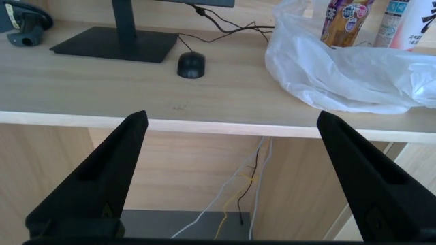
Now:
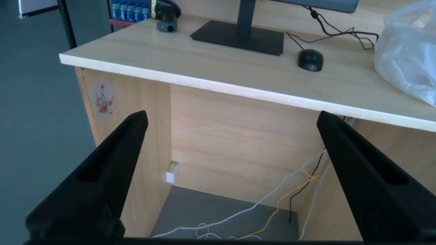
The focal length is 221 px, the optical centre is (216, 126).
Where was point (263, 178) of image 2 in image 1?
[207, 185]
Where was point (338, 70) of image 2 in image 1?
[223, 73]
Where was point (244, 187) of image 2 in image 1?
[190, 197]
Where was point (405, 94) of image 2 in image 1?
[289, 93]
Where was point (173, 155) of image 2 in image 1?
hidden
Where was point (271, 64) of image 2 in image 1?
[142, 76]
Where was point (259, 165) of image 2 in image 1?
[198, 173]
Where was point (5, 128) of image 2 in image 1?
out of view
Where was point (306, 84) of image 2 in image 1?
[173, 96]
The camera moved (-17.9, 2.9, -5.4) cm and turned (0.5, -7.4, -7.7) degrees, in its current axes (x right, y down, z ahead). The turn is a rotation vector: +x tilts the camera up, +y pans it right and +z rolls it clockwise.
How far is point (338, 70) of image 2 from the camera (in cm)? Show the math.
Same point in image 1: (223, 73)
Lens distortion: small
Corrected for the turn = (223, 73) rotated by (-0.5, 7.4, 7.7) degrees = (259, 78)
Disparity in x = 259 - 338 = -79 px
Pixels from centre = 259 - 216 = 43 px
Depth = (focal length · move right - pixels from centre · move ahead) / disparity = (221 · (-17.9) - 43 · (-5.4)) / (-79) = (-3955.9 - (-232.2)) / (-79) = -3723.7 / (-79) = 47.1 cm
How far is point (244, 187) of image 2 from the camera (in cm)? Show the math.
Same point in image 1: (190, 197)
Lens distortion: small
Corrected for the turn = (190, 197) rotated by (-0.5, 7.4, 7.7) degrees = (209, 196)
Disparity in x = 209 - 244 = -35 px
Pixels from centre = 209 - 216 = -7 px
Depth = (focal length · move right - pixels from centre · move ahead) / disparity = (221 · (-17.9) - (-7) · (-5.4)) / (-35) = (-3955.9 - 37.8) / (-35) = -3993.7 / (-35) = 114.1 cm
